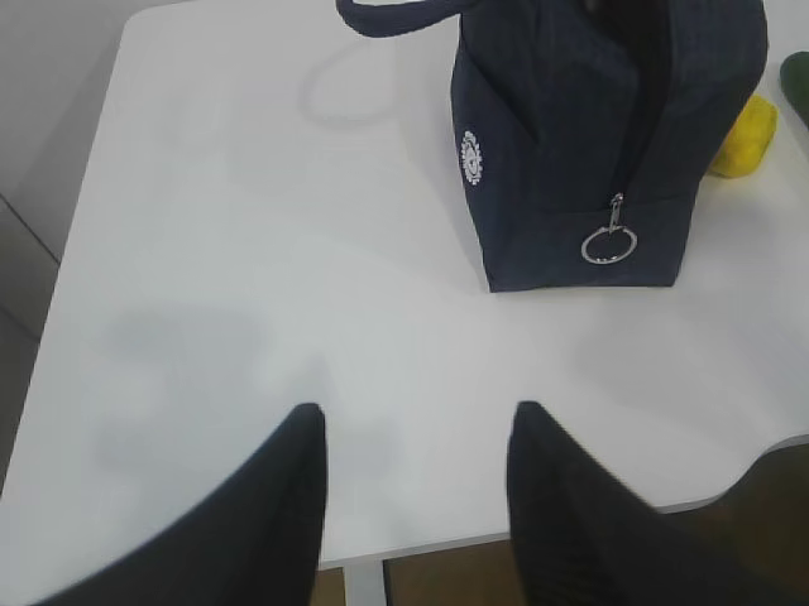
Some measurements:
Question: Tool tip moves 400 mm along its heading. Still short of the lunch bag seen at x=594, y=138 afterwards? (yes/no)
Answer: no

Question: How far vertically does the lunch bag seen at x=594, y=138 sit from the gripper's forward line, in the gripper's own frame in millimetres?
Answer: 32 mm up in the tool frame.

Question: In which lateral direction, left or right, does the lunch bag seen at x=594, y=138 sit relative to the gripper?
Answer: I'd say right.

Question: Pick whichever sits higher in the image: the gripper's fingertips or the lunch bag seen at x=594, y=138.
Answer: In the image, the lunch bag seen at x=594, y=138 appears higher than the gripper's fingertips.

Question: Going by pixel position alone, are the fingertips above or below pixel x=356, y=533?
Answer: In the shot, the fingertips are above pixel x=356, y=533.

